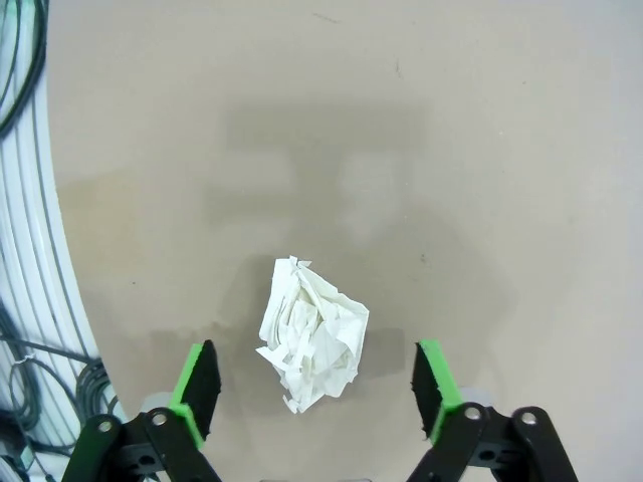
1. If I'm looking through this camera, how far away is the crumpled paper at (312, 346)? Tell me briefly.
I'd estimate 13.1 cm.
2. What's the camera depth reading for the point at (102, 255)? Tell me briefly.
Roughly 14.3 cm from the viewpoint.
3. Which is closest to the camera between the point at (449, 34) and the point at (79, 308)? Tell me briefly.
It looks like the point at (449, 34) is nearer.
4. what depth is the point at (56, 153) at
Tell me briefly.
I'd estimate 13.2 cm.
